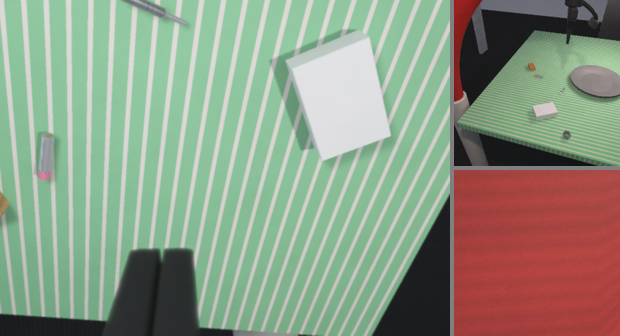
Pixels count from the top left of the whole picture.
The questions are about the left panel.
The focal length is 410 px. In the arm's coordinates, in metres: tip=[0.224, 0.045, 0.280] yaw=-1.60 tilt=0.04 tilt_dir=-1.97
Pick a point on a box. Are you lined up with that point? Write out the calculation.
Box: pixel (339, 94)
Where the gripper would land: (176, 21)
Error right in the image ≈ 0.125 m
Error up in the image ≈ -0.054 m
Image right, in the arm's axes = (cos(yaw), sin(yaw)) = (cos(-1.60), sin(-1.60)) = (-0.029, -1.000)
Image up, in the arm's axes = (-sin(yaw), cos(yaw)) = (1.000, -0.029)
Move = error right · image right + error up · image up = 0.125 · (-0.029, -1.000) + (-0.054) · (1.000, -0.029) = (-0.058, -0.123) m
Target = tip + move = (0.224, 0.045) + (-0.058, -0.123) = (0.166, -0.078) m
Distance to move = √((-0.058)² + (-0.123)²) = 0.136 m
Lined up (within 0.02 m)? 0.136 ≥ 0.02, so no
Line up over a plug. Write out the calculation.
Plug: pixel (147, 6)
Where the gripper would land: (176, 21)
Error right in the image ≈ -0.019 m
Error up in the image ≈ 0.013 m
Image right, in the arm's axes = (cos(yaw), sin(yaw)) = (cos(-1.60), sin(-1.60)) = (-0.029, -1.000)
Image up, in the arm's axes = (-sin(yaw), cos(yaw)) = (1.000, -0.029)
Move = error right · image right + error up · image up = -0.019 · (-0.029, -1.000) + 0.013 · (1.000, -0.029) = (0.014, 0.019) m
Target = tip + move = (0.224, 0.045) + (0.014, 0.019) = (0.238, 0.064) m
Distance to move = √(0.014² + 0.019²) = 0.024 m
Lined up before the move (within 0.02 m)? 0.024 ≥ 0.02, so no
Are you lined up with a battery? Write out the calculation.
Battery: pixel (46, 156)
Where the gripper would land: (176, 21)
Error right in the image ≈ -0.118 m
Error up in the image ≈ -0.105 m
Image right, in the arm's axes = (cos(yaw), sin(yaw)) = (cos(-1.60), sin(-1.60)) = (-0.029, -1.000)
Image up, in the arm's axes = (-sin(yaw), cos(yaw)) = (1.000, -0.029)
Move = error right · image right + error up · image up = -0.118 · (-0.029, -1.000) + (-0.105) · (1.000, -0.029) = (-0.102, 0.121) m
Target = tip + move = (0.224, 0.045) + (-0.102, 0.121) = (0.122, 0.166) m
Distance to move = √((-0.102)² + 0.121²) = 0.158 m
Lined up (within 0.02 m)? 0.158 ≥ 0.02, so no
